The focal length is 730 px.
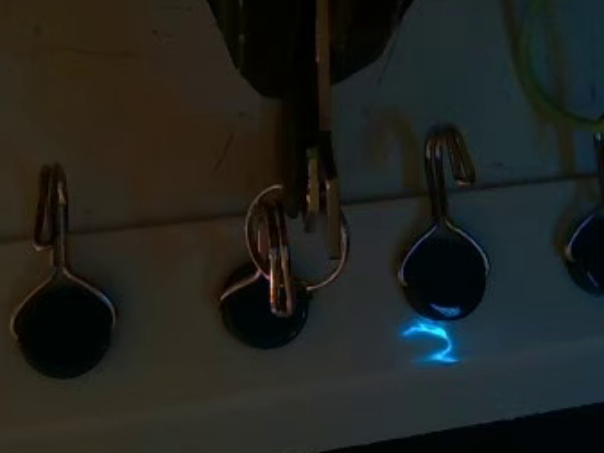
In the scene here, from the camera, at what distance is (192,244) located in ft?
0.459

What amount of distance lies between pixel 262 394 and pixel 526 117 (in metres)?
0.079

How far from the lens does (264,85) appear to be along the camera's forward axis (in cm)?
9.1

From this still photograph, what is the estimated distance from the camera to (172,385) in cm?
14.2

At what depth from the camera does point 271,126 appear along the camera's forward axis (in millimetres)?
141

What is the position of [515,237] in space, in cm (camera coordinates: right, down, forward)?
(4.4, 0.2, 15.8)

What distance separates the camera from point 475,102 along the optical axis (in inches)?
6.05

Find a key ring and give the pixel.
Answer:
[293,235]

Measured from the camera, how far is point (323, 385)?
0.493 ft

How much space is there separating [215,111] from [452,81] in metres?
0.050

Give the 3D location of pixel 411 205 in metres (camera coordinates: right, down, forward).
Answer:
(0.022, -0.005, 0.151)

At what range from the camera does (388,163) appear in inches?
5.91

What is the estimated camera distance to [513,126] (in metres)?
0.156
